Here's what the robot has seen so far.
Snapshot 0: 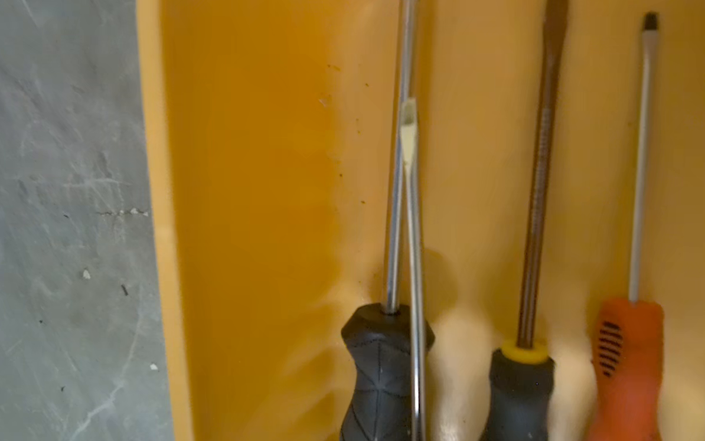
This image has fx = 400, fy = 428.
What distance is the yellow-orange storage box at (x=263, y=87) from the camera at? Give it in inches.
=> 4.3 inches.
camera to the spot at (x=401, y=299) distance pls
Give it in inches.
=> 5.2 inches.
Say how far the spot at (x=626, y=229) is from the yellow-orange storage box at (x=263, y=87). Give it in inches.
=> 4.2 inches.
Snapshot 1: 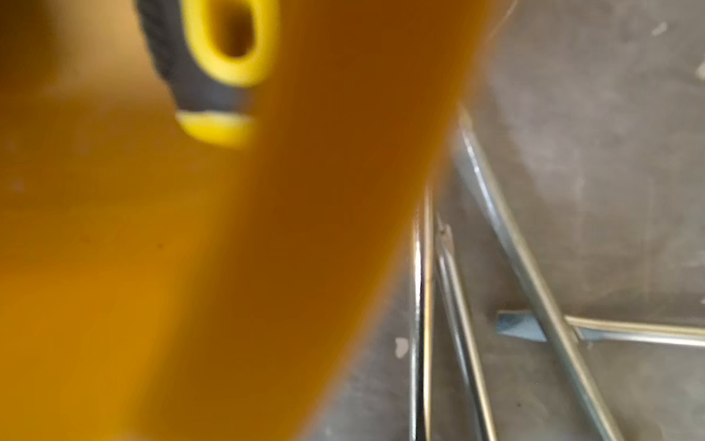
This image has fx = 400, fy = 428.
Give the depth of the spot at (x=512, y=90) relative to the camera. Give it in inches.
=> 2.7 inches.
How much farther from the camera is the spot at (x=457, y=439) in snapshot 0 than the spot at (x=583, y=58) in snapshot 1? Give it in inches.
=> 2.6 inches.
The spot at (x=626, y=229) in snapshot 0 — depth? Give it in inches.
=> 4.2 inches.
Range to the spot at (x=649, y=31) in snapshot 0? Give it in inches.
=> 4.0 inches.
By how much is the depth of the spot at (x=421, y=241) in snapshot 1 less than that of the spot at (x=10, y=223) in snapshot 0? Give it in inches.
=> 5.2 inches.
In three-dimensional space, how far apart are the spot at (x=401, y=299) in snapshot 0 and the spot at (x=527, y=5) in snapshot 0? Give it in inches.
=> 3.6 inches.
